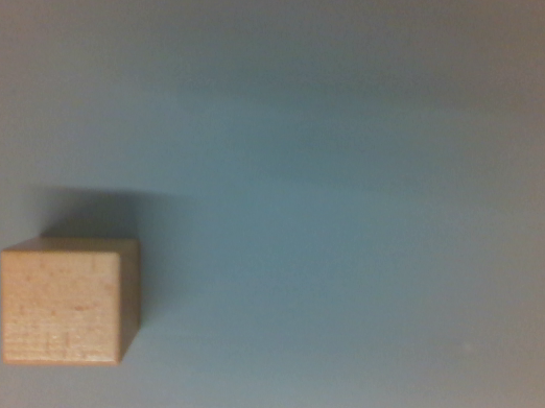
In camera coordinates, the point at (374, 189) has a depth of 287 millimeters.
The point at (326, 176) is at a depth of 285 millimeters.
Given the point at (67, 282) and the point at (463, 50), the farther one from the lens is the point at (463, 50).
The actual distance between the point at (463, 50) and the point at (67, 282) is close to 194 millimeters.
